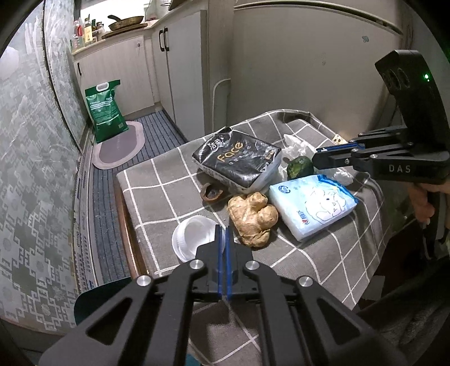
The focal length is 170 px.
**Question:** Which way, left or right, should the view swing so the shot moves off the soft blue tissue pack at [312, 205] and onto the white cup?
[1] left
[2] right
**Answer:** [1] left

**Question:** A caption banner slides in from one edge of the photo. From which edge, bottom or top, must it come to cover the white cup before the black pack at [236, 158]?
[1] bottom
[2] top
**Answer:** [1] bottom

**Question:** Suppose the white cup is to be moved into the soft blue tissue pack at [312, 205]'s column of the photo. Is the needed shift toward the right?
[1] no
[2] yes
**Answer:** [2] yes

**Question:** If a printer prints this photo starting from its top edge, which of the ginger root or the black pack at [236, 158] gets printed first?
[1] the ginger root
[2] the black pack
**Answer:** [2] the black pack

